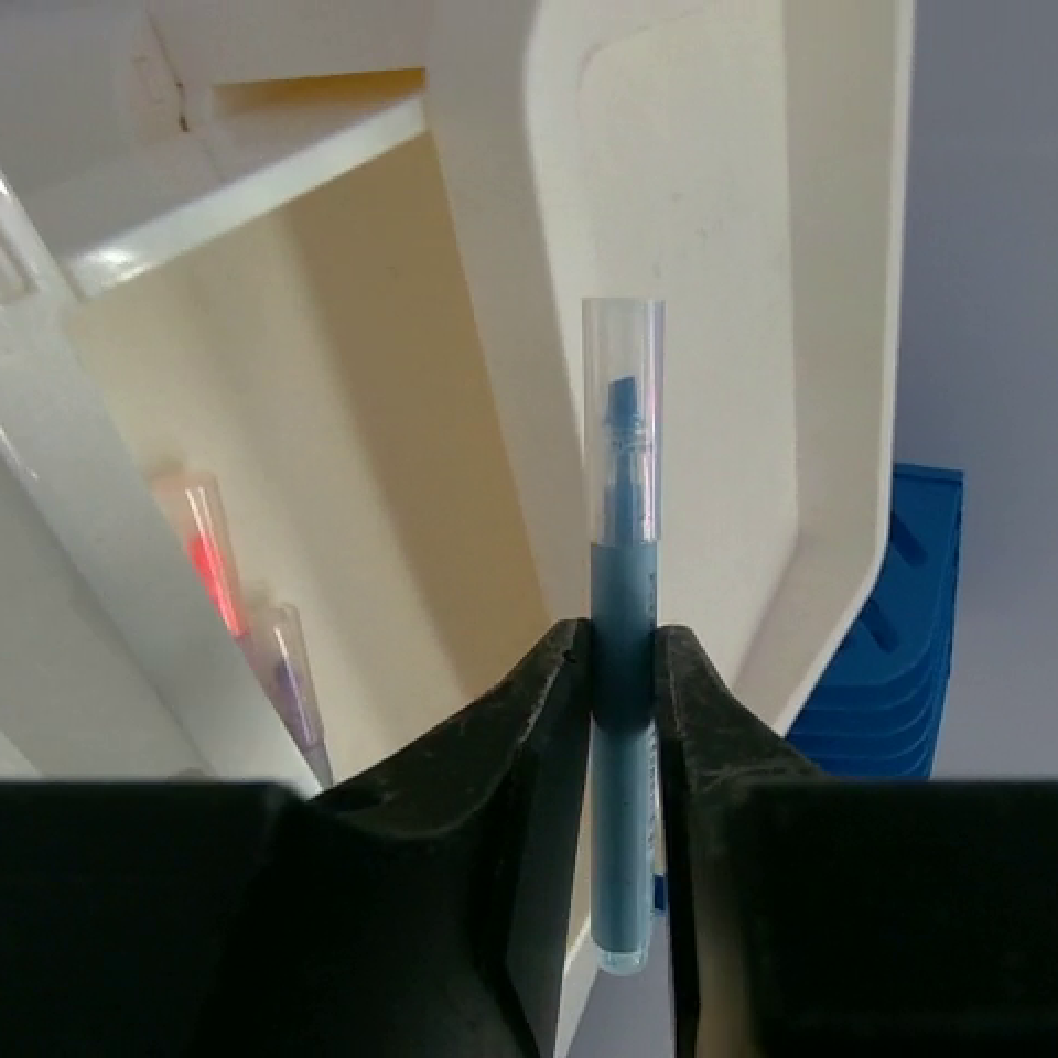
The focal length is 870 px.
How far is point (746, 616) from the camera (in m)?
0.348
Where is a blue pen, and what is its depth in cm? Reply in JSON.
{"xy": [620, 325], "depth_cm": 13.3}
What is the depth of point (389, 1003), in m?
0.053
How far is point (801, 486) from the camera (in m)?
0.379
